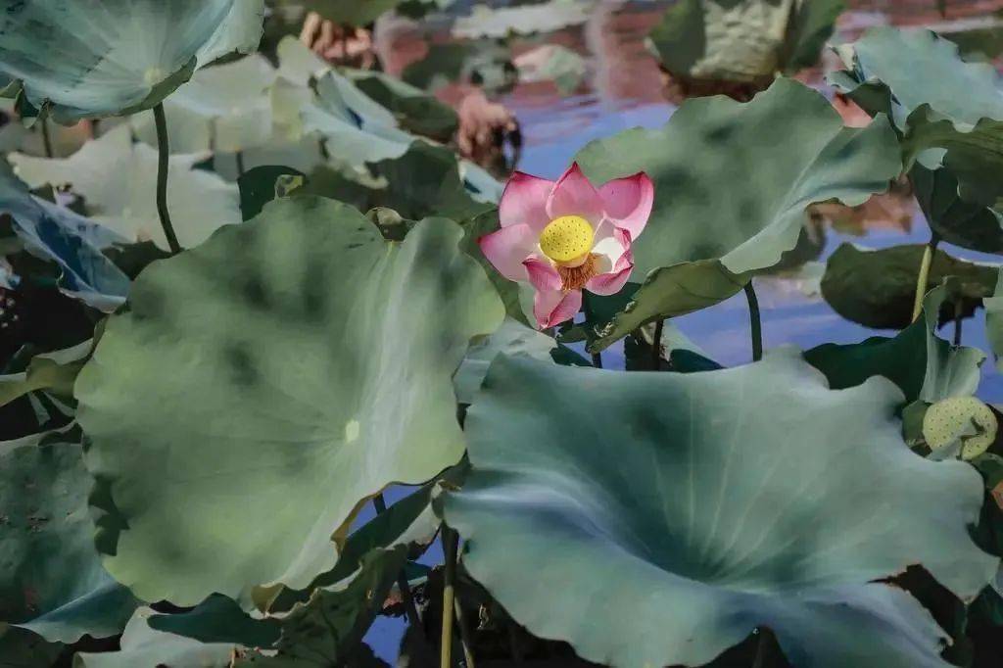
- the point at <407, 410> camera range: 2.0 m
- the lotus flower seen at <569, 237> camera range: 2.2 m
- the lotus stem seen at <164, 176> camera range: 2.6 m
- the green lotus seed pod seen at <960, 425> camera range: 2.1 m
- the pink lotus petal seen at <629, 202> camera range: 2.2 m
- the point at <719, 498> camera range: 1.9 m
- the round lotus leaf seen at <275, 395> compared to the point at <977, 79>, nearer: the round lotus leaf seen at <275, 395>
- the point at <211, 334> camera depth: 2.2 m
